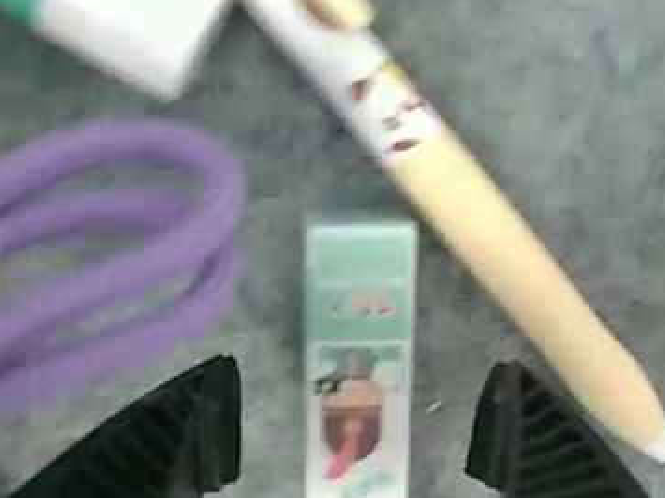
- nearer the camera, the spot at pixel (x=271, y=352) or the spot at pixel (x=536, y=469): The spot at pixel (x=536, y=469).
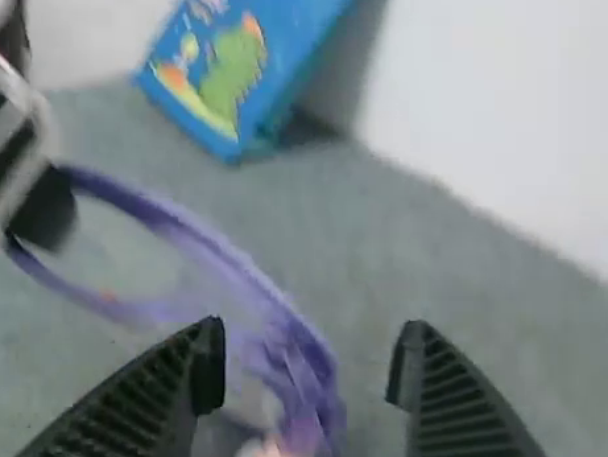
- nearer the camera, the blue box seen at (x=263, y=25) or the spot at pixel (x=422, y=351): The spot at pixel (x=422, y=351).
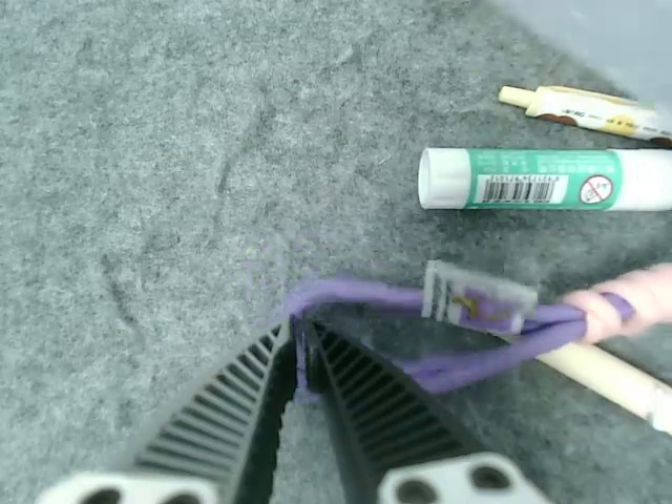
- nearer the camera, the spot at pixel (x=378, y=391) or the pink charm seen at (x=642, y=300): The spot at pixel (x=378, y=391).
